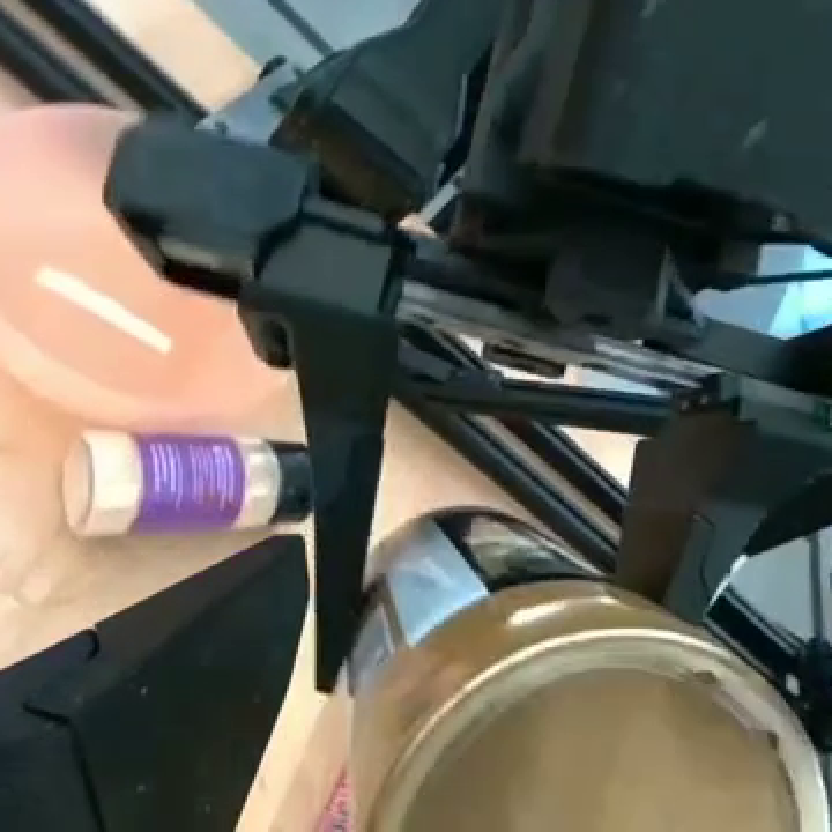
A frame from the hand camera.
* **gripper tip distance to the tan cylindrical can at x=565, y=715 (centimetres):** 2.4
